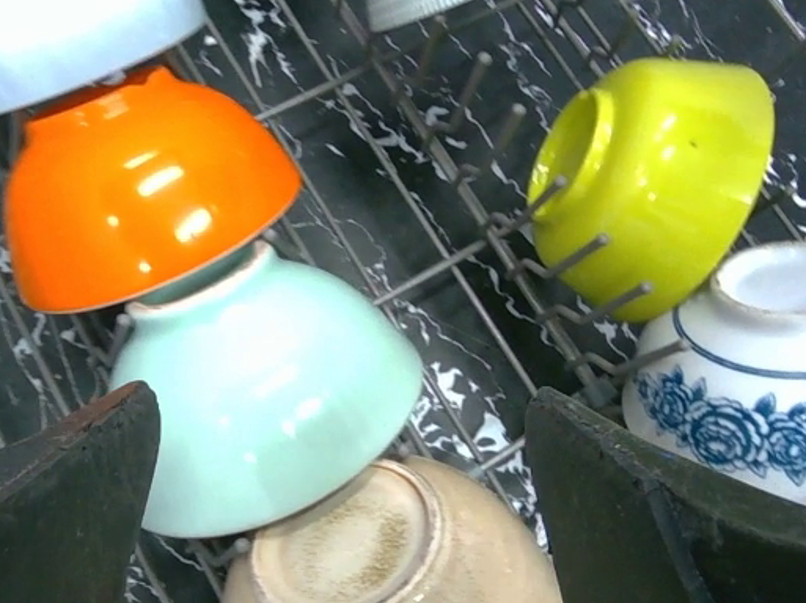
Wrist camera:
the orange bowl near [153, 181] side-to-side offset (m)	left: 0.062
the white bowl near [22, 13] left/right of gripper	left
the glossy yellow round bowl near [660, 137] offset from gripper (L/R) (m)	right: 0.113
